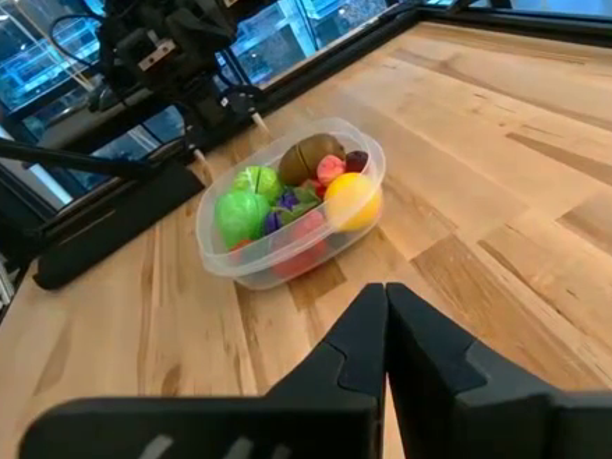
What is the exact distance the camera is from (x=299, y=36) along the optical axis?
9.659 ft

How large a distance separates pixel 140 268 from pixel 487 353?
504mm

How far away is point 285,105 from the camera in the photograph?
725mm

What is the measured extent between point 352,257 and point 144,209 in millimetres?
378

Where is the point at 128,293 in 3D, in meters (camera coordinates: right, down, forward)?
(-0.185, 0.067, 0.493)

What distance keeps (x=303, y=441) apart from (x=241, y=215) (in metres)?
0.36

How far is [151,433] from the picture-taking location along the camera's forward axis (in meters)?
0.04

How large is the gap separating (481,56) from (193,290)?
41.4 centimetres

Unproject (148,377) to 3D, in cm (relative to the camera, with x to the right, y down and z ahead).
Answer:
(-12.3, 11.6, 36.8)

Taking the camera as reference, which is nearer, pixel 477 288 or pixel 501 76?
pixel 477 288

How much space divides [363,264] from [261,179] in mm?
146

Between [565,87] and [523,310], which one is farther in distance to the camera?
[565,87]

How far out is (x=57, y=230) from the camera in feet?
2.42

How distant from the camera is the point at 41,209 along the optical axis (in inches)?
31.49

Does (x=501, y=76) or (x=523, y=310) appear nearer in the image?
(x=523, y=310)

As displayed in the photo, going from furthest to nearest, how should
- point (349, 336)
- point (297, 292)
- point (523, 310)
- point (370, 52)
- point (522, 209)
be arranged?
point (370, 52) → point (297, 292) → point (522, 209) → point (523, 310) → point (349, 336)

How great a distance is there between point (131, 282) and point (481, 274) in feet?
1.24

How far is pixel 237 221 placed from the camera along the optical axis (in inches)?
15.51

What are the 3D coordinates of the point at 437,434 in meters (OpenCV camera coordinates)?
(0.019, 0.029, 0.063)

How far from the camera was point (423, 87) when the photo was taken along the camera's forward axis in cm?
52.8

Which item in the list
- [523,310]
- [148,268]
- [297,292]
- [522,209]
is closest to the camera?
[523,310]

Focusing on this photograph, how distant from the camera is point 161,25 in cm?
50.2

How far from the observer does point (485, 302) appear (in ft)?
0.86
